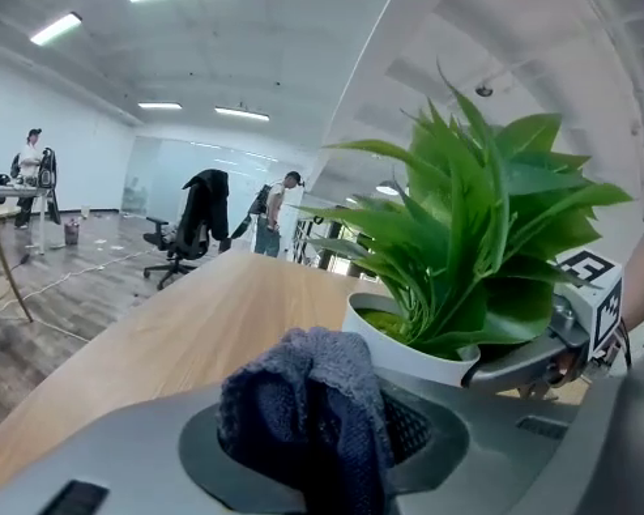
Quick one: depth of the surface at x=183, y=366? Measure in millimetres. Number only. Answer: 155
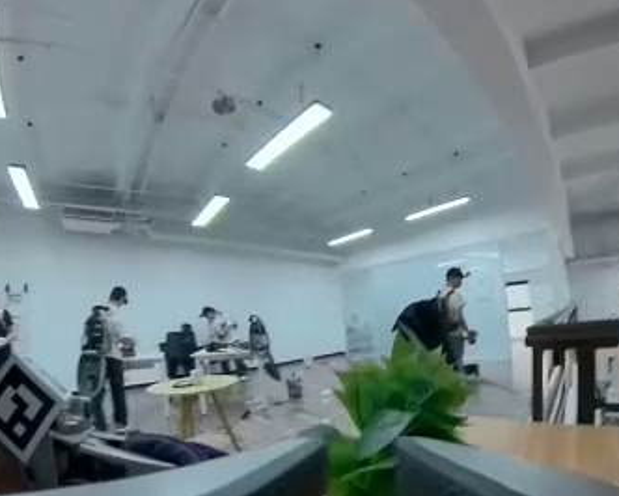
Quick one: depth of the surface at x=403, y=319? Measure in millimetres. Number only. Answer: 1953
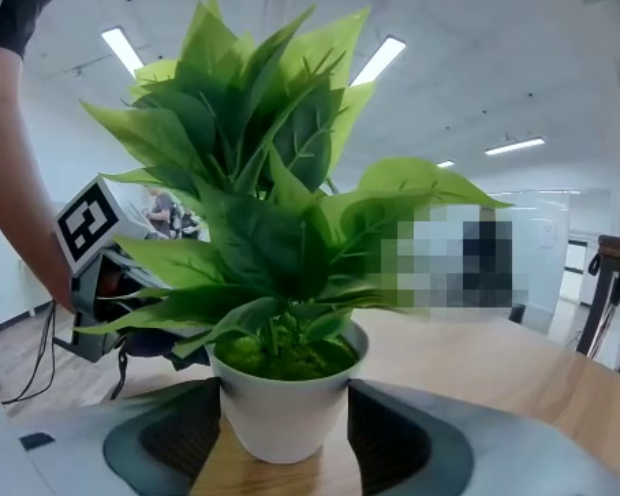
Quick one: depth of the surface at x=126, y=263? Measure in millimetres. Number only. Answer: 144
